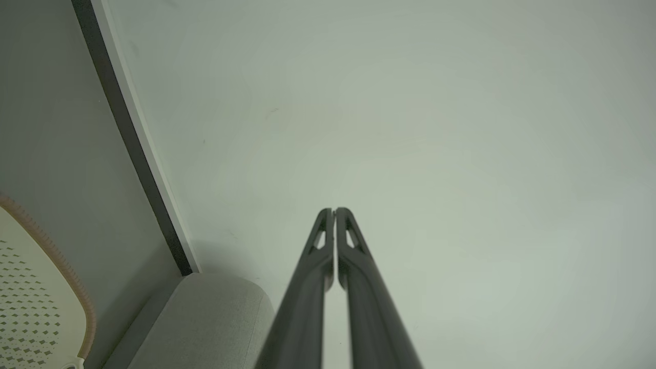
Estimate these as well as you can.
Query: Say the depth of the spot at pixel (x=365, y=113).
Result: Maybe 0.560m.
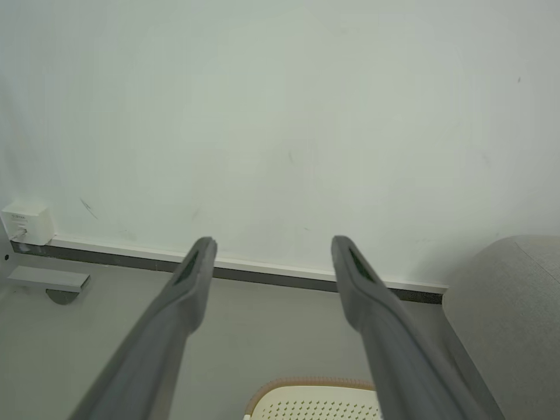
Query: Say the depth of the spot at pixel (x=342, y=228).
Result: Maybe 0.720m.
